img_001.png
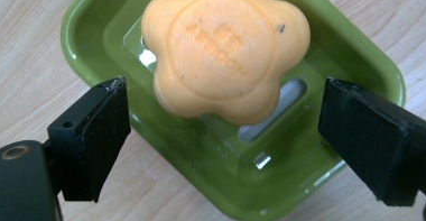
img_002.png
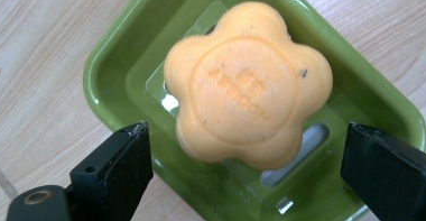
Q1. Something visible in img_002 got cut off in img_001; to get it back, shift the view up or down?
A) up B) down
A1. A

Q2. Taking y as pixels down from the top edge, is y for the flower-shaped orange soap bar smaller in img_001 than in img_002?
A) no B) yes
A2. B

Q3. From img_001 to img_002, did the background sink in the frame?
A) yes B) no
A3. A

